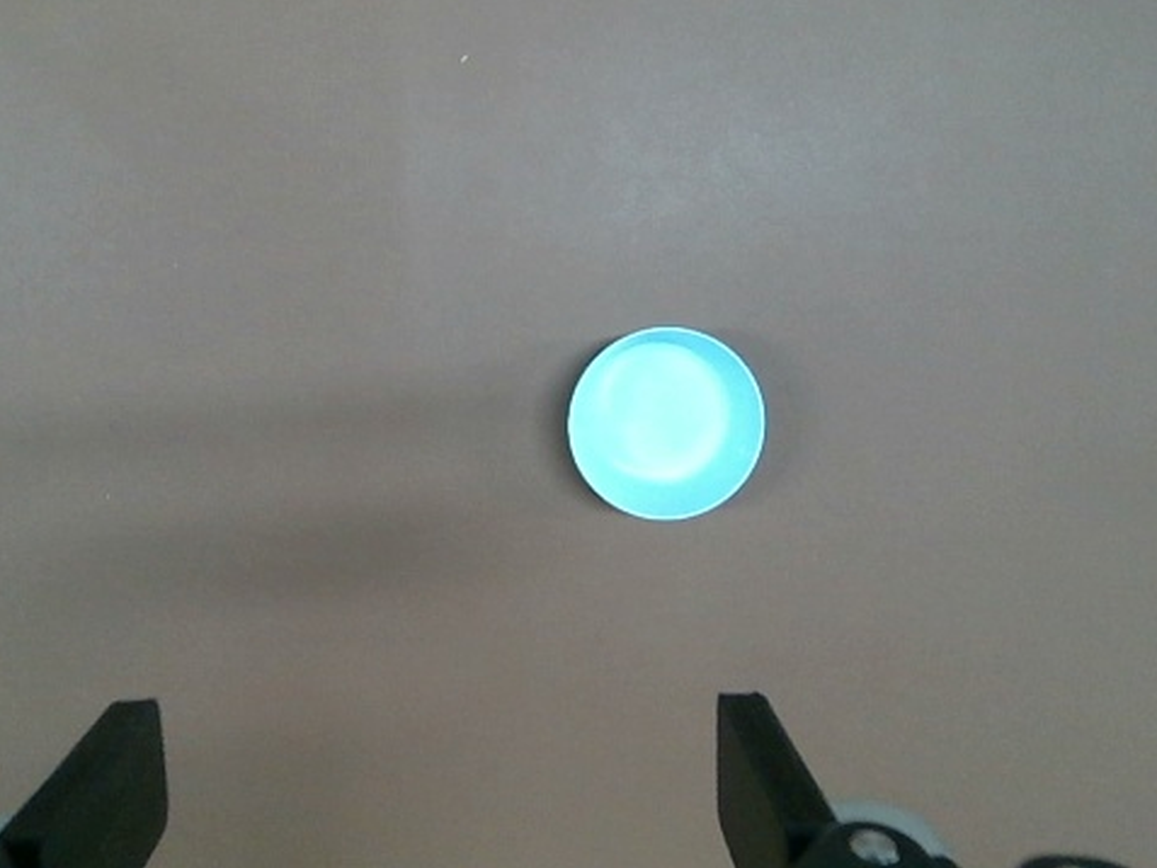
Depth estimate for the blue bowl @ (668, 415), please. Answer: Its depth is about 24 in.
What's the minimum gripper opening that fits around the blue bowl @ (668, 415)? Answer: Around 5 in, I'd say.
